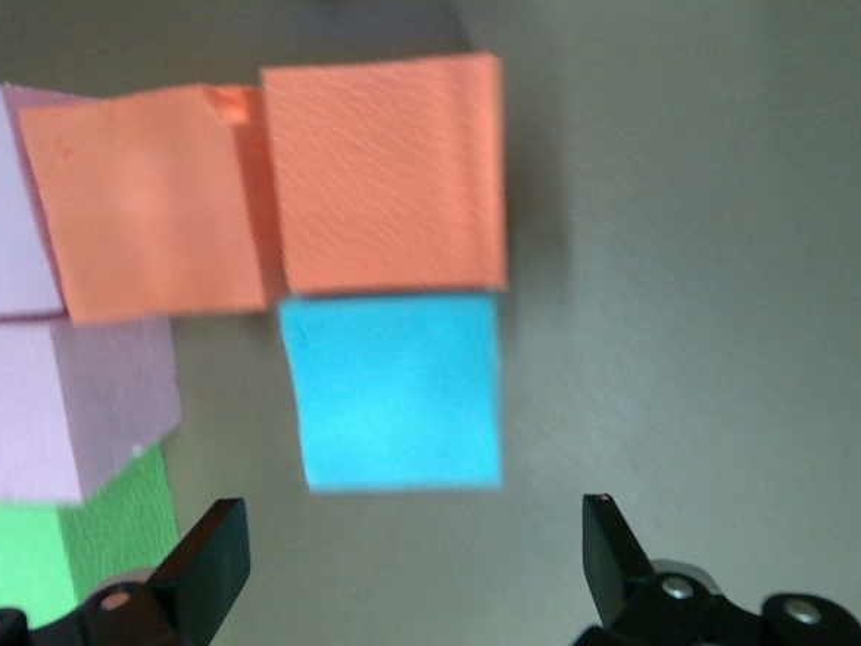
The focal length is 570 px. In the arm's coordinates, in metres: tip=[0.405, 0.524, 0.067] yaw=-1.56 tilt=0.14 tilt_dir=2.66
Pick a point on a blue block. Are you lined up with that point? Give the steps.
Blue block: pixel (396, 373)
Spot straight below the gripper: (419, 489)
Error right in the image: about -0.005 m
Error up in the image: about 0.038 m
Image right, in the arm's axes = (cos(yaw), sin(yaw)) = (cos(-1.56), sin(-1.56)) = (0.011, -1.000)
Image up, in the arm's axes = (-sin(yaw), cos(yaw)) = (1.000, 0.011)
Move = error right * image right + error up * image up = -0.005 * (0.011, -1.000) + 0.038 * (1.000, 0.011) = (0.038, 0.005) m
Target = tip + move = (0.405, 0.524) + (0.038, 0.005) = (0.443, 0.529) m
Distance to move = sqrt(0.038^2 + 0.005^2) = 0.038 m
Lined up (within 0.02 m)? 0.038 >= 0.02, so no
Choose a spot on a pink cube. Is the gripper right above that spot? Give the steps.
Pink cube: pixel (75, 399)
Spot straight below the gripper: (419, 489)
Error right in the image: about -0.106 m
Error up in the image: about 0.025 m
Image right, in the arm's axes = (cos(yaw), sin(yaw)) = (cos(-1.56), sin(-1.56)) = (0.011, -1.000)
Image up, in the arm's axes = (-sin(yaw), cos(yaw)) = (1.000, 0.011)
Move = error right * image right + error up * image up = -0.106 * (0.011, -1.000) + 0.025 * (1.000, 0.011) = (0.024, 0.106) m
Target = tip + move = (0.405, 0.524) + (0.024, 0.106) = (0.429, 0.630) m
Distance to move = sqrt(0.024^2 + 0.106^2) = 0.109 m
Lined up (within 0.02 m)? 0.109 >= 0.02, so no
